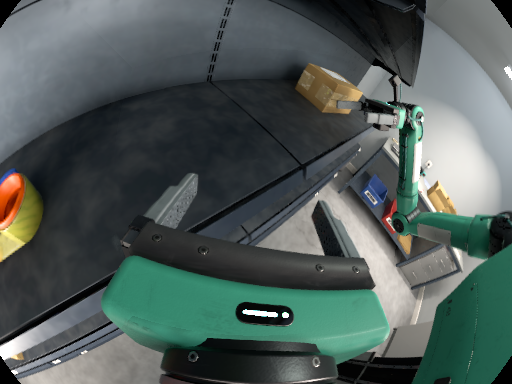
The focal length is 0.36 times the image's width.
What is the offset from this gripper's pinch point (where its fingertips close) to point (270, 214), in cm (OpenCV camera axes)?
(5.4, 8.1, 52.6)

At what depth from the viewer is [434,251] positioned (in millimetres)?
1398

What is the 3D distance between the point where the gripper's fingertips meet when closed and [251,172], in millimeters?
123

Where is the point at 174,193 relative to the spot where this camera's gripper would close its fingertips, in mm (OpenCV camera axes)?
(-59, -3, -45)

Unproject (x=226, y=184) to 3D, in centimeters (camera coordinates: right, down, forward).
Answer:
(-4.2, -1.1, 25.5)

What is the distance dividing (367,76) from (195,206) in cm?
194.1

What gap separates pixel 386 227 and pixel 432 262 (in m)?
0.876

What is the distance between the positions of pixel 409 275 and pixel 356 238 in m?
1.160

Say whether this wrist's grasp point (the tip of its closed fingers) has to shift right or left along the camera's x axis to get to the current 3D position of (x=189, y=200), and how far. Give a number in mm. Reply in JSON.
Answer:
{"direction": "left", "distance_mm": 56}

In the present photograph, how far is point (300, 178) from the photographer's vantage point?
33.2 cm

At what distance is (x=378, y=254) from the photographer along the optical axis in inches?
74.10

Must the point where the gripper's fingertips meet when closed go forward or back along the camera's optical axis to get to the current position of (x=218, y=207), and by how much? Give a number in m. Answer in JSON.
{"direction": "forward", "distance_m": 0.067}

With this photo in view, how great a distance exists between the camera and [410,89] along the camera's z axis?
1.445 metres

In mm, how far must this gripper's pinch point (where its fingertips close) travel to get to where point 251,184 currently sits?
107

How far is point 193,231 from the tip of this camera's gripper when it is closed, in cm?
10.3

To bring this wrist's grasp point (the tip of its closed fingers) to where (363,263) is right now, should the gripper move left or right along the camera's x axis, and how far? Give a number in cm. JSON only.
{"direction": "right", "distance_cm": 5.4}

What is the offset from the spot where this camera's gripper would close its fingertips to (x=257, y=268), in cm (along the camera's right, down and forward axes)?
(-0.1, 2.6, -9.8)

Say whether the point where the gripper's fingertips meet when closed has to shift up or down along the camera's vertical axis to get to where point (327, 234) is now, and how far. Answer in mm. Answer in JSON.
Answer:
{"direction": "down", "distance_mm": 28}

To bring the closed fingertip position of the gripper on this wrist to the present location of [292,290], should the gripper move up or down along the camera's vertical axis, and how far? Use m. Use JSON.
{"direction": "down", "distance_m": 0.033}

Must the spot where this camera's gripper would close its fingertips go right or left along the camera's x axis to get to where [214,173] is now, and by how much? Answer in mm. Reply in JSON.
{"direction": "left", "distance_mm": 61}
